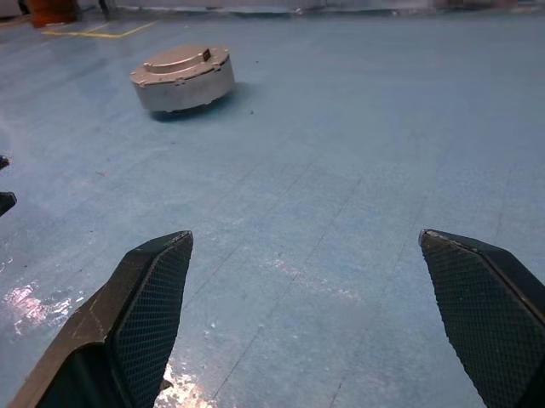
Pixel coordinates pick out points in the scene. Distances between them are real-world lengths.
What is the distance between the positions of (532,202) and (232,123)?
0.243m

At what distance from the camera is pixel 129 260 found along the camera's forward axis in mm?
76

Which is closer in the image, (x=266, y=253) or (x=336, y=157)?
(x=266, y=253)

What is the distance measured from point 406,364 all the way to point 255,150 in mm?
196

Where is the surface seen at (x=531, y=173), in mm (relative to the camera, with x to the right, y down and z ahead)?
(162, -20, 204)

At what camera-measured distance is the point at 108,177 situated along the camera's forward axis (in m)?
0.287

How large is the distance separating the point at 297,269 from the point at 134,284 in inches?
4.73

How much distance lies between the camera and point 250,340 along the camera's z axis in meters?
0.154

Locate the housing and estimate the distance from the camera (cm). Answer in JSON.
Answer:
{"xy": [181, 77], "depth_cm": 31.6}

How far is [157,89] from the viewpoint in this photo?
32.3 cm

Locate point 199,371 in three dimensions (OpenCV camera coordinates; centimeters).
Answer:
(-3.0, 7.3, 14.7)

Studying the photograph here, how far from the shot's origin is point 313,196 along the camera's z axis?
22.2cm

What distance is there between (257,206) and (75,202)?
0.150 metres

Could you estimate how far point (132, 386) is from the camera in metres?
0.063

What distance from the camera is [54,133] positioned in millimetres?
377

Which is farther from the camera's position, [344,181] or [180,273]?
[344,181]

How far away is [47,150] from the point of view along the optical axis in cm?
34.8
